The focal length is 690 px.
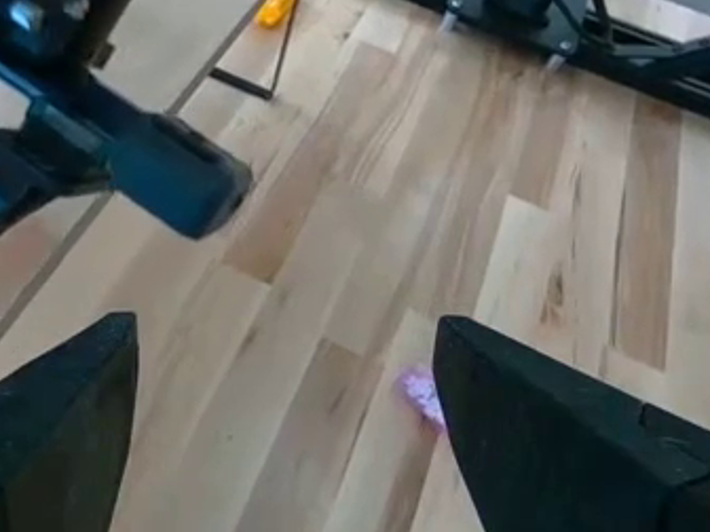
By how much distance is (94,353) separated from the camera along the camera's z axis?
8.4 cm

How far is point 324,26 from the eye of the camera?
0.635 metres

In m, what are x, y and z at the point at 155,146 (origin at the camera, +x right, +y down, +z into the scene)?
(-0.062, -0.037, 0.206)

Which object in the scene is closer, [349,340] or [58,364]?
[58,364]

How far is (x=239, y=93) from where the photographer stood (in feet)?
1.829

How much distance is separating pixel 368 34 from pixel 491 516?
0.603 m

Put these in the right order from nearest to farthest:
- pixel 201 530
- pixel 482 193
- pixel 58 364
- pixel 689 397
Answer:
pixel 58 364 → pixel 201 530 → pixel 689 397 → pixel 482 193

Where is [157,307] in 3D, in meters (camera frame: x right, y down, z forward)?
(-0.128, 0.027, 0.430)

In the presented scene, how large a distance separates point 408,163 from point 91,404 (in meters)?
0.501

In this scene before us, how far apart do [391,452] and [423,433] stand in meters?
0.025

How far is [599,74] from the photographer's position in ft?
2.278

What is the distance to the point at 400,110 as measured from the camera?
1.952ft

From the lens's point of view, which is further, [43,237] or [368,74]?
[368,74]

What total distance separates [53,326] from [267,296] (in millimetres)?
139

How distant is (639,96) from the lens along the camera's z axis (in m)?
0.691

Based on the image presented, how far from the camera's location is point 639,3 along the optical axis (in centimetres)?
76.1

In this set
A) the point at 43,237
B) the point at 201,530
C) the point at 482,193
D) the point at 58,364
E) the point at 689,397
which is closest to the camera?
the point at 58,364

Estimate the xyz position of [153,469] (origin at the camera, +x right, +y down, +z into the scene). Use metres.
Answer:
(-0.113, 0.114, 0.376)

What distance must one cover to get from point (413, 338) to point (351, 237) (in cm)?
8.6

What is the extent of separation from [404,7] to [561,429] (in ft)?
2.174

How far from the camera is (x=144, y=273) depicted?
441mm

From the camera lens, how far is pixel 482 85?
25.27 inches
